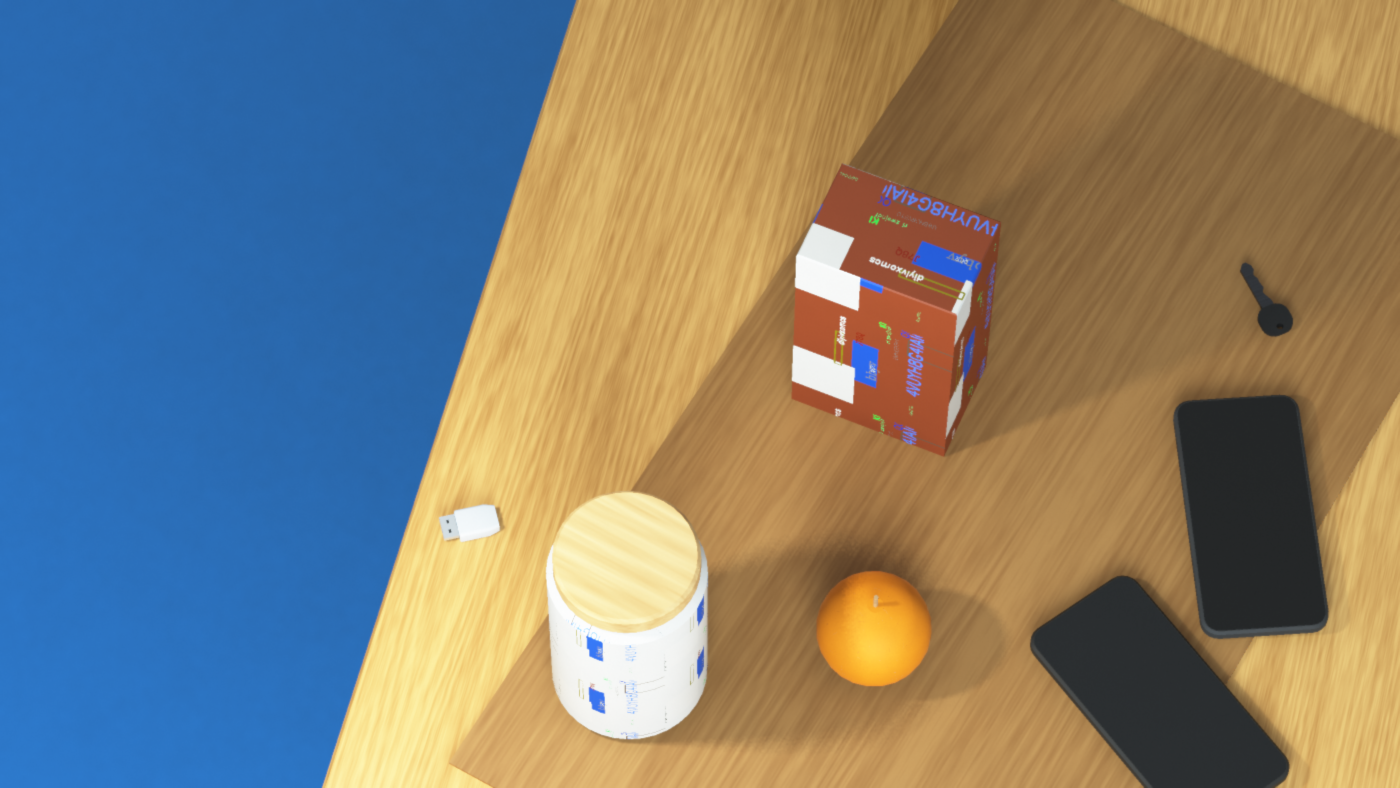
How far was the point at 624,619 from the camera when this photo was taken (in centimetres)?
267.8

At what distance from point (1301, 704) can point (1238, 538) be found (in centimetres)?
10.4

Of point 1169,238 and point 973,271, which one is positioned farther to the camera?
point 1169,238

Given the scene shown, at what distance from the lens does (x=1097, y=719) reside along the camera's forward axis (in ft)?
9.196

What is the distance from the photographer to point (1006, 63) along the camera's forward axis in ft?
9.899

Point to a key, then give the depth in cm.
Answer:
(1269, 309), 293.3 cm

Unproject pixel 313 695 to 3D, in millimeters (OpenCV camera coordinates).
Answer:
(-280, 218, 3655)

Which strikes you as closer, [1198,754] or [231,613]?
[1198,754]

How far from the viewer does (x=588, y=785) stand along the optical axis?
279.3cm

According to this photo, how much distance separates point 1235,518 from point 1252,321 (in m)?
0.134

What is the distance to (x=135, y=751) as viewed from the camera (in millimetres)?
3634

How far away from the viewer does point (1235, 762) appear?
9.156 ft

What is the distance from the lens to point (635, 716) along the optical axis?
2.774 meters

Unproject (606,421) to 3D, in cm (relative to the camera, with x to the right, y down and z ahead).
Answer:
(-5.4, 1.6, 290.4)

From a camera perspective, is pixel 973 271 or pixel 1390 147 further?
pixel 1390 147

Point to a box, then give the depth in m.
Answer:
(893, 308), 2.767 m

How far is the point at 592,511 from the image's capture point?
8.888 ft

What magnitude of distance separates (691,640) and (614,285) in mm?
297

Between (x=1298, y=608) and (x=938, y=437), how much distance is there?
0.225 meters
